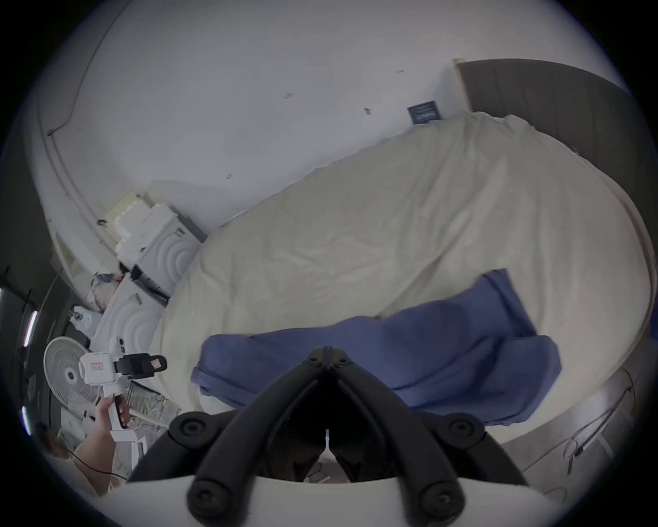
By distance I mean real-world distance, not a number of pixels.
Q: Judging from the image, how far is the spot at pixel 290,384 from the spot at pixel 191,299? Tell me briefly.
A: My estimate is 878 mm.
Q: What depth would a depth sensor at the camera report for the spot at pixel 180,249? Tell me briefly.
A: Around 1259 mm.
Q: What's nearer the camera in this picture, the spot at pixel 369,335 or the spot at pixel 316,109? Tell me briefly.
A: It's the spot at pixel 369,335.
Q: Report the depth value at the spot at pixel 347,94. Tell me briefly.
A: The camera is 778 mm from the spot at pixel 347,94.
